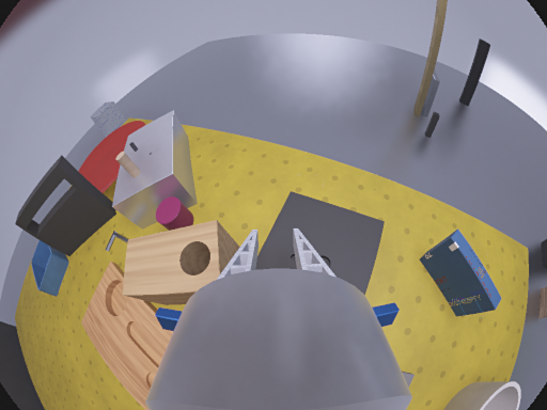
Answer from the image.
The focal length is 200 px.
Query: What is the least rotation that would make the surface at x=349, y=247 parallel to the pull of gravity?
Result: around 90°
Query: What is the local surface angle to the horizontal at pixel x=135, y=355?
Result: around 1°
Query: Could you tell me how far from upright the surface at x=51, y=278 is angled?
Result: around 0°
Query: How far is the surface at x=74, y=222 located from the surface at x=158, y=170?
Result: around 20.7 cm
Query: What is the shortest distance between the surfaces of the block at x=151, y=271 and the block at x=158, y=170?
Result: around 6.1 cm
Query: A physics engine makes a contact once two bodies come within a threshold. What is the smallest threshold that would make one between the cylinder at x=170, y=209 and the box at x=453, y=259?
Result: around 26.1 cm
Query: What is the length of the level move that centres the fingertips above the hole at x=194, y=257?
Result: around 6.2 cm
